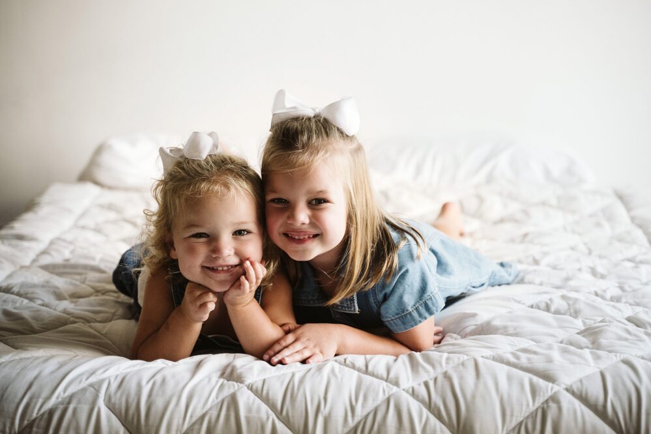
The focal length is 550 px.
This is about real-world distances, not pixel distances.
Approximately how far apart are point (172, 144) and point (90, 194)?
0.43 meters

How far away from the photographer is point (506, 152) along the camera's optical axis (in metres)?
2.22

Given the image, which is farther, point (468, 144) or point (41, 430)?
point (468, 144)

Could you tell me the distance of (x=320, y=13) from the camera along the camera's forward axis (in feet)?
8.43

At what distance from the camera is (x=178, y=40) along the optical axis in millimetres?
2612

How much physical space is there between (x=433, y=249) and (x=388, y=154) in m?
1.10

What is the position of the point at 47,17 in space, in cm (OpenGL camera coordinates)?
(-131, 94, -258)

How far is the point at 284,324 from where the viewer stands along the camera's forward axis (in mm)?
1037

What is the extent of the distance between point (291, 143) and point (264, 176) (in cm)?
10

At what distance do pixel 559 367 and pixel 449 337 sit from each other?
286mm

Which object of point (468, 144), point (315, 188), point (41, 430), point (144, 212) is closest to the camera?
point (41, 430)

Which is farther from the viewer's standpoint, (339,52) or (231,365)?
(339,52)

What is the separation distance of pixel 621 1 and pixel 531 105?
1.91 feet

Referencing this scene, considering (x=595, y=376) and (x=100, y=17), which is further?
(x=100, y=17)

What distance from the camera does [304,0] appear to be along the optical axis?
2.55 meters

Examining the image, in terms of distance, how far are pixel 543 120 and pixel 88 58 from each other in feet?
7.29

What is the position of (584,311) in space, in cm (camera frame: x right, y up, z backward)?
(50, -18, -107)

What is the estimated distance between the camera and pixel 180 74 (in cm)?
265

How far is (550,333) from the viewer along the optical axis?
0.97 m

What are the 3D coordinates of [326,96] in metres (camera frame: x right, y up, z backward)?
(0.01, 0.58, -2.66)

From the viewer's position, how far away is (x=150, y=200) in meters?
2.00

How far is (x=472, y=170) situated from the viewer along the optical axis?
2.18m

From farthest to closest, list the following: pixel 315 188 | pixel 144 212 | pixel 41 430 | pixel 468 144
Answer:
pixel 468 144
pixel 144 212
pixel 315 188
pixel 41 430
